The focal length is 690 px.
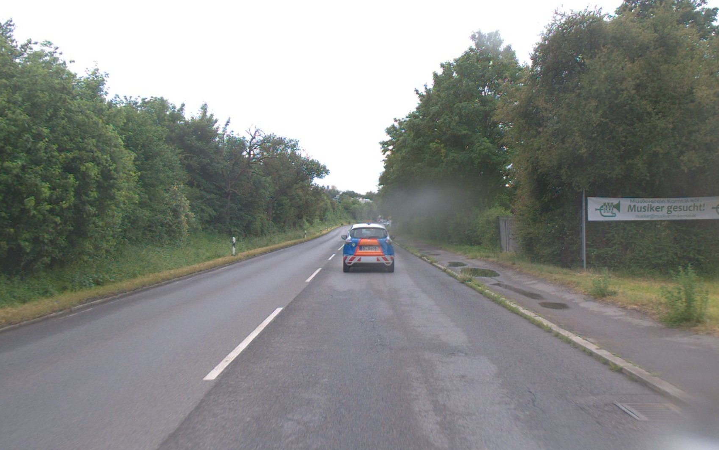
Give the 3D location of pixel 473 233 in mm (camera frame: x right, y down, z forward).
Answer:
(6606, 490, 39612)

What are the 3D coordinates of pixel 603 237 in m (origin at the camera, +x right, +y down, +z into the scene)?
(7.56, 0.35, 21.08)

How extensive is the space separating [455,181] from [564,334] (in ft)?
127

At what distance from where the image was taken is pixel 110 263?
2508cm

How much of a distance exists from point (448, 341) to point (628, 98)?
12.3 m

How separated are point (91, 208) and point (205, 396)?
45.4 feet

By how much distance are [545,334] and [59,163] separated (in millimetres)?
12519

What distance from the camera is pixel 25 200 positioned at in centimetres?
1640

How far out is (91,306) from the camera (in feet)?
49.1

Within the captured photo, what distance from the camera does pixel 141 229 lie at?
1283 inches

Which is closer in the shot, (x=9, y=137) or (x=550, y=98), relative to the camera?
(x=9, y=137)

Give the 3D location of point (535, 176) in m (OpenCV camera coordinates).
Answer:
(5.76, -1.51, 22.26)

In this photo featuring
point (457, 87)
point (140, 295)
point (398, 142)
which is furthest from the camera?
point (398, 142)

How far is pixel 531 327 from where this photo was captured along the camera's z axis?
1073 centimetres

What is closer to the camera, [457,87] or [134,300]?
[134,300]

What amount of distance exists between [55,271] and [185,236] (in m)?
18.8

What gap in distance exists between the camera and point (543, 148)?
20.2 meters

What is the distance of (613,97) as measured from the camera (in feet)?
65.1

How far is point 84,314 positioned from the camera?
46.7ft

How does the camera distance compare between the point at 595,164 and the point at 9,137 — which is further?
the point at 595,164

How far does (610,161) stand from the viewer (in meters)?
19.6

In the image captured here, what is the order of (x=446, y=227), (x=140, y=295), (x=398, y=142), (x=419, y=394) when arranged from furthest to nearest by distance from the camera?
(x=398, y=142) → (x=446, y=227) → (x=140, y=295) → (x=419, y=394)

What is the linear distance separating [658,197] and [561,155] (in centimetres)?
370
